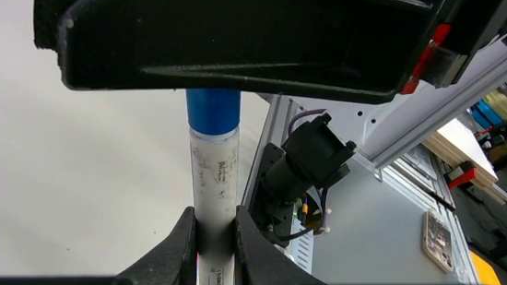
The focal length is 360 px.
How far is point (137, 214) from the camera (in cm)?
41.4
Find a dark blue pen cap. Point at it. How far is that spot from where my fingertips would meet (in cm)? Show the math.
Where the fingertips would meet: pixel (215, 214), depth: about 14.9 cm
Dark blue pen cap: pixel (212, 108), depth: about 9.7 cm
Ahead = object depth - fingertip depth = 9.7 - 14.9 = -5.2 cm
Right of the fingertips: about 0.0 cm
Down from the fingertips: about -3.5 cm
Distance = sqrt(ahead^2 + right^2 + down^2) = sqrt((-5.2)^2 + 0.0^2 + (-3.5)^2) = 6.3 cm
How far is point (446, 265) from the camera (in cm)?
70.8
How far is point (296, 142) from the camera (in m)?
0.473
